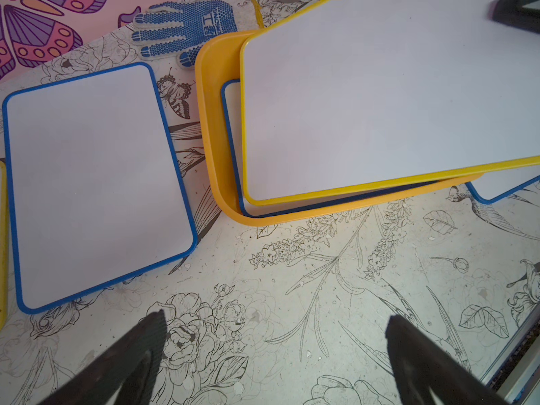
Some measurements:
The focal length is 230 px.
Measured horizontally, which side edge of the photo is a longer distance from the blue-edged whiteboard located at (102, 221): right or left?

right

Which vertical edge of the picture, right or left, is furthest from the blue-edged whiteboard located at (102, 221)?

right

